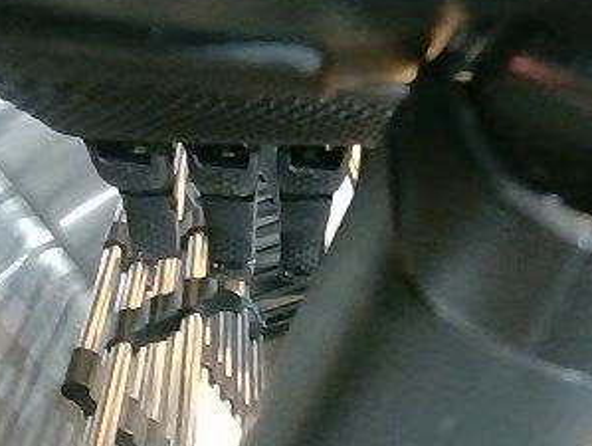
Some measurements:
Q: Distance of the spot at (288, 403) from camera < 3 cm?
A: No
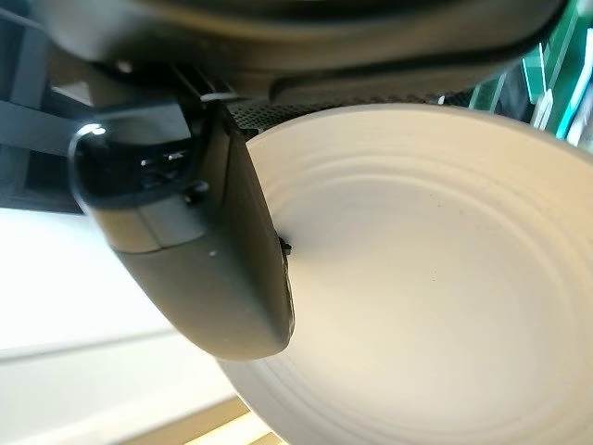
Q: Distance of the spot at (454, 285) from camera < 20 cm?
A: Yes
